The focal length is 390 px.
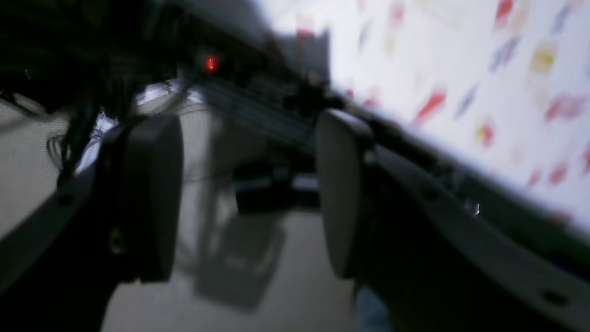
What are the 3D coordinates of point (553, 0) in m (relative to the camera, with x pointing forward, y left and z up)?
(0.217, -0.132, 0.086)

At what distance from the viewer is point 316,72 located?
208 mm

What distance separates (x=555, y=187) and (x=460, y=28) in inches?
4.08

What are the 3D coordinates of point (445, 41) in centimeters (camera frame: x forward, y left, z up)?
(21.2, -7.6, 6.5)

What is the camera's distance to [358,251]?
9.9cm

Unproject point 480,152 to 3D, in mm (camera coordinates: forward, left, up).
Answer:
(227, -98, 8)

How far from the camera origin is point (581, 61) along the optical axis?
22.5 centimetres

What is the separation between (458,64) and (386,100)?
0.135 feet

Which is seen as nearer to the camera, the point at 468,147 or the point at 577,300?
the point at 577,300

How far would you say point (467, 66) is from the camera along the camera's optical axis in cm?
21.6

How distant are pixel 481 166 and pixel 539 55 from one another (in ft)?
0.211

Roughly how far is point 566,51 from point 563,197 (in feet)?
0.259

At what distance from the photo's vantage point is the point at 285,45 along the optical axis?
20.3cm

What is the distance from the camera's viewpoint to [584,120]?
23.1 cm

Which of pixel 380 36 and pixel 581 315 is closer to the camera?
pixel 581 315

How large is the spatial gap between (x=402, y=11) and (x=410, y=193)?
15.2 centimetres

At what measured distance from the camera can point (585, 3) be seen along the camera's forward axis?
0.220 m

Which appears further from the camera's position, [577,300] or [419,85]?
[419,85]

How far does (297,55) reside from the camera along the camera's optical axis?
0.205 metres

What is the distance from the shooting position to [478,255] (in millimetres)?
67

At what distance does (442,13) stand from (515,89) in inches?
2.22
